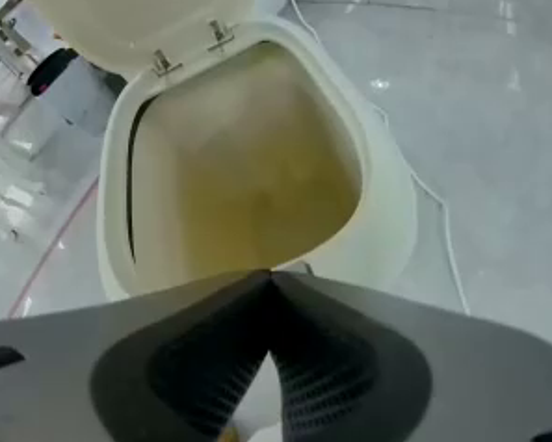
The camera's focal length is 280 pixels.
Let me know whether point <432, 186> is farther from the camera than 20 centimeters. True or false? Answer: true
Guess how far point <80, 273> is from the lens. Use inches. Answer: 27 inches
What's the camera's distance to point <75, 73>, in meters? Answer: 0.69 meters
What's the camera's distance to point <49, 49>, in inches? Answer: 46 inches
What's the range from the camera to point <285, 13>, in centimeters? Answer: 79 centimeters
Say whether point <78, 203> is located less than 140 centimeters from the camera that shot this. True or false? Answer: true
